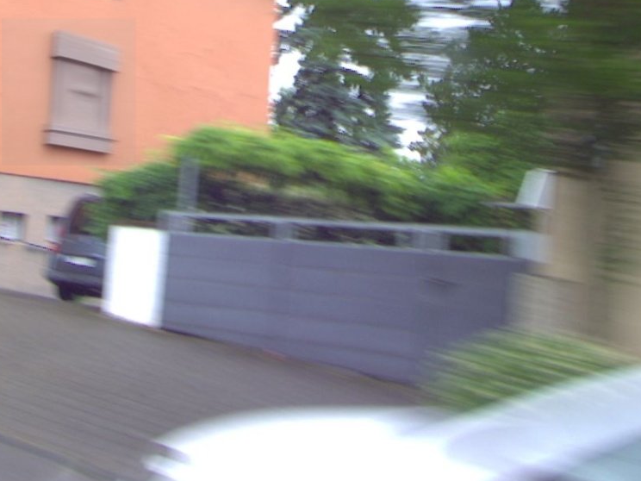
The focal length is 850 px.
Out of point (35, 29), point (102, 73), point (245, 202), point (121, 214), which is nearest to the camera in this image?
point (121, 214)

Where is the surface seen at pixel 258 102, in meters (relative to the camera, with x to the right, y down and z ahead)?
(-1.57, -3.31, 21.00)

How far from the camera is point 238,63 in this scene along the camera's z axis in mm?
20269

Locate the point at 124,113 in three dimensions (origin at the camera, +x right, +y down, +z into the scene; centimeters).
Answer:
(-410, -254, 1731)

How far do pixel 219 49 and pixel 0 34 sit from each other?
237 inches

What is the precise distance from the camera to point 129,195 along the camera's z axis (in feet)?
36.5

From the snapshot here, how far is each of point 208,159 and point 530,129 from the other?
6.29m

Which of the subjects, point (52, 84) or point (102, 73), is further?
point (52, 84)

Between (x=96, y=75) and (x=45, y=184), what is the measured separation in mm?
2541

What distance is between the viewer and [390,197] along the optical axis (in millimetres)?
15821

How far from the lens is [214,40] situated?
1952cm

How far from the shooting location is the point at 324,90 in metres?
23.9

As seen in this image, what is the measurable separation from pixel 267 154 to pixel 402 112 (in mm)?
6177

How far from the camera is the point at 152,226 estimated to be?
10.8m

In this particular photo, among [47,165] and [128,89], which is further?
[128,89]

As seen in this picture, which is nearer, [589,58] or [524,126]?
[589,58]

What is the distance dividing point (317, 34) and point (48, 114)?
1454cm

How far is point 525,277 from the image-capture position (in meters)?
8.54

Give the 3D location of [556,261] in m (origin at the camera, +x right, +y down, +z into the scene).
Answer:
(2.24, 0.19, 8.44)

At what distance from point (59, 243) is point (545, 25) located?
11659 mm

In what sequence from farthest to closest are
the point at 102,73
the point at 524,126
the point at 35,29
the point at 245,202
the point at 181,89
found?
the point at 181,89 > the point at 102,73 > the point at 35,29 > the point at 245,202 > the point at 524,126

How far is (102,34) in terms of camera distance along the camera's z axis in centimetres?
1669

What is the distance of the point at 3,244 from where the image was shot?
15168 mm
